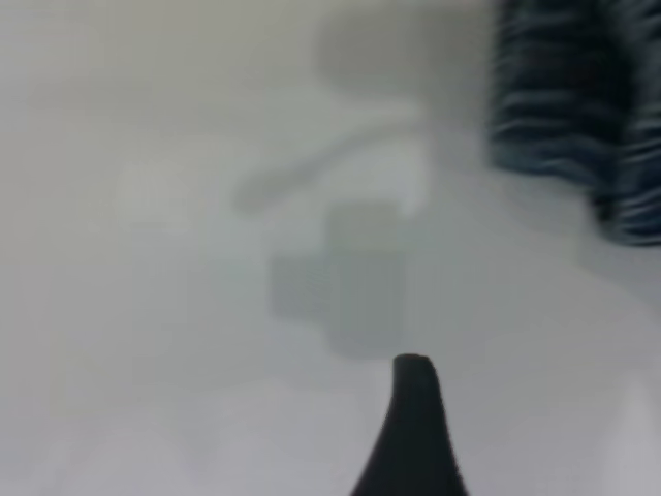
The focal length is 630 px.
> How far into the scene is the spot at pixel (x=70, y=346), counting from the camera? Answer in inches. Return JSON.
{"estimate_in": 7.8}
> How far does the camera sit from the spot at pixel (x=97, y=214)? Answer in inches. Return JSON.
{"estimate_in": 7.7}
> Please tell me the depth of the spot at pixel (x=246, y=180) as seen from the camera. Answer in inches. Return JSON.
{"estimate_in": 7.4}
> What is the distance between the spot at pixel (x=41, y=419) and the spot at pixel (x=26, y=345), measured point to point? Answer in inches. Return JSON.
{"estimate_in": 0.9}
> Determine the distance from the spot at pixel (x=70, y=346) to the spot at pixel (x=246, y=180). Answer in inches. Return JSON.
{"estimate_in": 3.0}
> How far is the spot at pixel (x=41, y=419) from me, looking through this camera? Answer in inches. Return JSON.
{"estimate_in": 7.9}
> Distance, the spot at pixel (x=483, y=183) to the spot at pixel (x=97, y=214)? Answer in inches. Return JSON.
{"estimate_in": 4.6}
